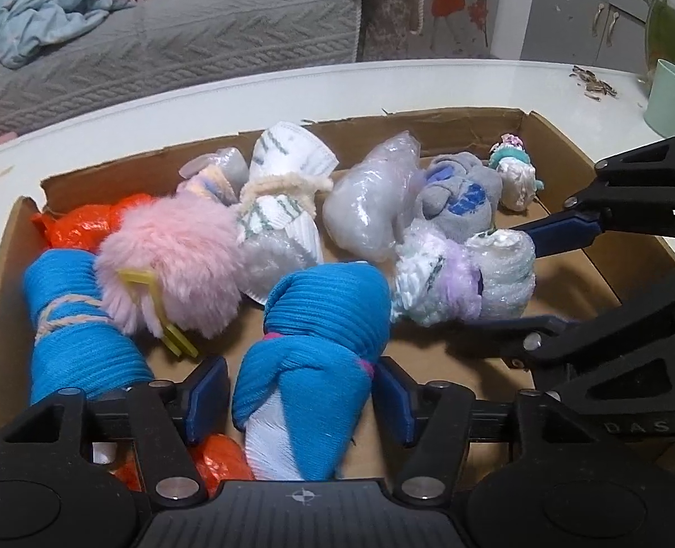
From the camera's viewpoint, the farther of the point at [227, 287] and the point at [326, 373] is the point at [227, 287].
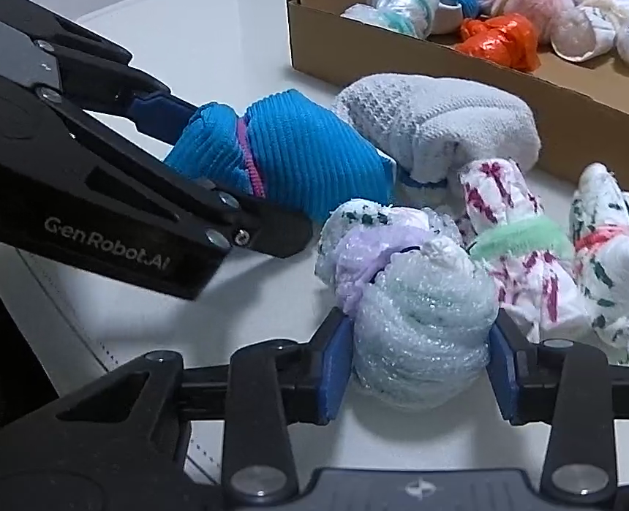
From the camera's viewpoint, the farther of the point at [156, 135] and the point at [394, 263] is the point at [156, 135].
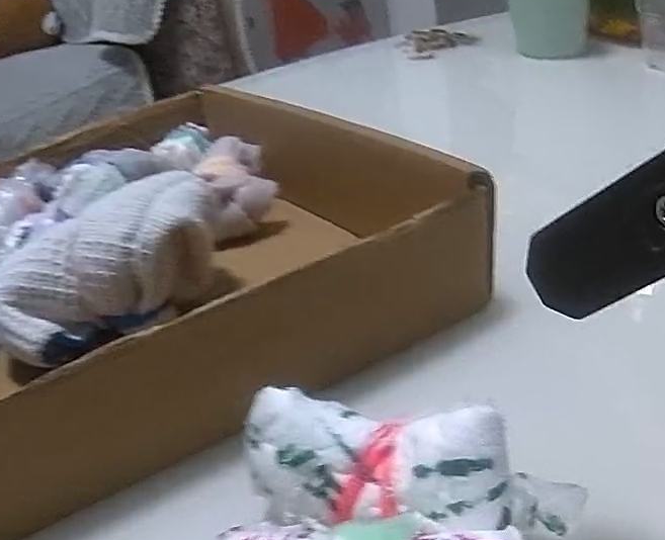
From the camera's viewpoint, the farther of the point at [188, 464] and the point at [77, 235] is the point at [77, 235].
